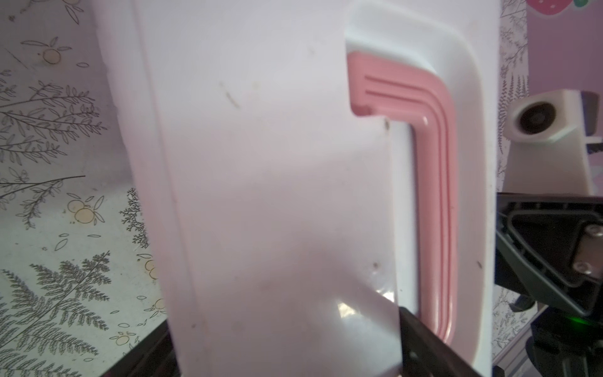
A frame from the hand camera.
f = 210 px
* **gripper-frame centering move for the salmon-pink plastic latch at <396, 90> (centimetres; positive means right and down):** [+4, -9]
